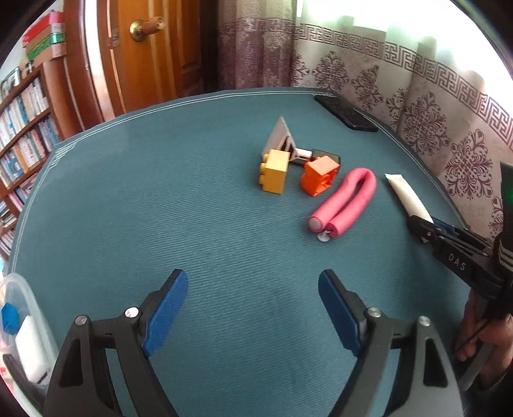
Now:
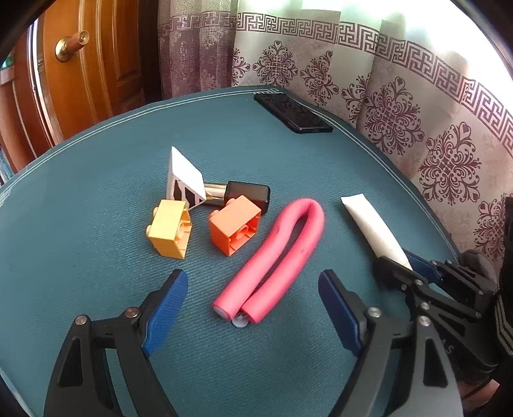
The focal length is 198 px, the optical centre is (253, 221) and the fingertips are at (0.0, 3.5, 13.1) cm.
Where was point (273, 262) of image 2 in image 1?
[346, 200]
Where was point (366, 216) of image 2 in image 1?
[403, 187]
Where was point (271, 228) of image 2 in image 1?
[342, 182]
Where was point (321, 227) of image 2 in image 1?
[374, 187]
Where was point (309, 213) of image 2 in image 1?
[366, 177]
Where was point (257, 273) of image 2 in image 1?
[338, 203]
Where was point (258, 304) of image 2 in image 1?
[339, 223]
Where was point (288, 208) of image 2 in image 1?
[353, 171]
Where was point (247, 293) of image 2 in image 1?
[332, 214]
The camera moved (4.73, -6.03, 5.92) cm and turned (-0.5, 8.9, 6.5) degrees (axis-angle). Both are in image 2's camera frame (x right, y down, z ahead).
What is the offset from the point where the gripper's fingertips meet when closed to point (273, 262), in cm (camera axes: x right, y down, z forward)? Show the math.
Same point in image 1: (346, 200)
Lens distortion: small
Corrected for the turn = (346, 200) rotated by (0.5, -8.9, -6.5) degrees = (308, 191)
Shift in y = 191 - 262 = -71 px
Pixels from centre = 191 - 221 = -30 px
Depth = (focal length * move down - pixels from centre * move ahead) / shift = (198 * (-6.03) - (-30) * 5.92) / (-71) = (-1193.94 - (-177.6)) / (-71) = -1016.34 / (-71) = 14.3 cm
Right of the camera = (x - centre x) * depth / focal length = (273 - 253) * 14.3 / 198 = 1.4 cm
Down from the camera = (y - centre y) * depth / focal length = (262 - 221) * 14.3 / 198 = 3.0 cm
From the fingertips = (right, down, depth) - fingertips = (1.4, 3.0, 14.3) - (0.0, 3.5, 13.1) = (1.4, -0.5, 1.2) cm
Between the fingers? maybe
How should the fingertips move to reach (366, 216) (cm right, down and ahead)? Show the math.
Same point in image 1: (403, 187)
Lens distortion: too large to triangulate
Depth by eye ~ 16.5 cm
Right of the camera ~ 10.7 cm
Down from the camera ~ -0.5 cm
From the fingertips = (right, down, depth) - fingertips = (10.7, -0.5, 16.5) - (0.0, 3.5, 13.1) = (10.7, -4.0, 3.4) cm
Between the fingers? no
